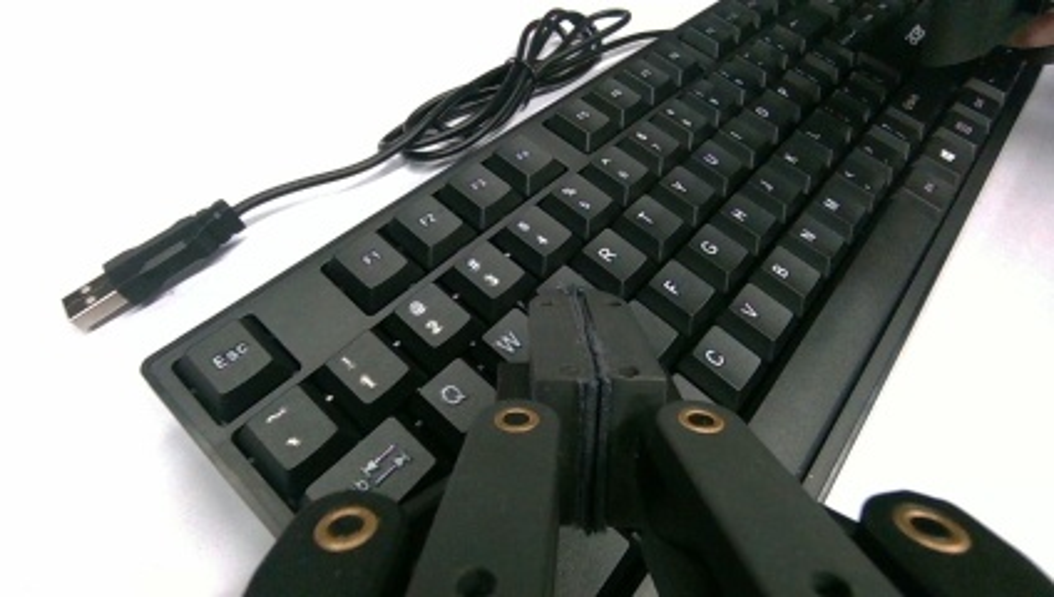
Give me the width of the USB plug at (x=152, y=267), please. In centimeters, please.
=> Something like 1.2 centimeters.
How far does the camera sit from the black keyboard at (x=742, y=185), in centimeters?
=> Its depth is about 17.5 centimeters.
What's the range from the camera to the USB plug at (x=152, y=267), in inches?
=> I'd say 5.4 inches.
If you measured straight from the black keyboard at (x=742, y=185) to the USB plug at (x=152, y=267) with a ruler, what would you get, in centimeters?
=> roughly 17.3 centimeters
